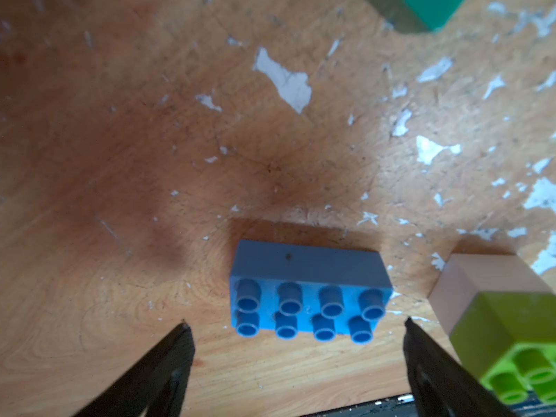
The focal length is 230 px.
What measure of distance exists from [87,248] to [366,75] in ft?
0.427

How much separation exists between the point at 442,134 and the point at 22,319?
0.224 meters

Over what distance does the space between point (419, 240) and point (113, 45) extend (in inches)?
4.95

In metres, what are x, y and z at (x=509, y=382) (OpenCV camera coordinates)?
(0.084, 0.059, 0.080)

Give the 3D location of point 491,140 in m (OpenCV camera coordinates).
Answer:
(0.073, -0.022, 0.074)

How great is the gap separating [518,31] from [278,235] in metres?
0.097

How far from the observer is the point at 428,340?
3.13 inches

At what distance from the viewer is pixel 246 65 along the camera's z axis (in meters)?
0.068

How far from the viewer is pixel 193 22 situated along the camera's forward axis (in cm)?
6.3

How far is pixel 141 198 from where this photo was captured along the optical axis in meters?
0.095

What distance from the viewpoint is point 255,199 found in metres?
0.093

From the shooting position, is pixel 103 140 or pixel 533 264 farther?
pixel 533 264

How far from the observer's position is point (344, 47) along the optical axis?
6.4 centimetres

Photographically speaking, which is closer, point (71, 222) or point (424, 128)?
point (424, 128)

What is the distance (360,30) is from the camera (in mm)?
61

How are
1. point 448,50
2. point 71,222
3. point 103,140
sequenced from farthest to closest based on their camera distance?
point 71,222
point 103,140
point 448,50

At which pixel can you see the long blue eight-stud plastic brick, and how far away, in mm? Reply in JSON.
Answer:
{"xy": [309, 289], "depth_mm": 91}

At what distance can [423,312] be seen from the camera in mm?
126
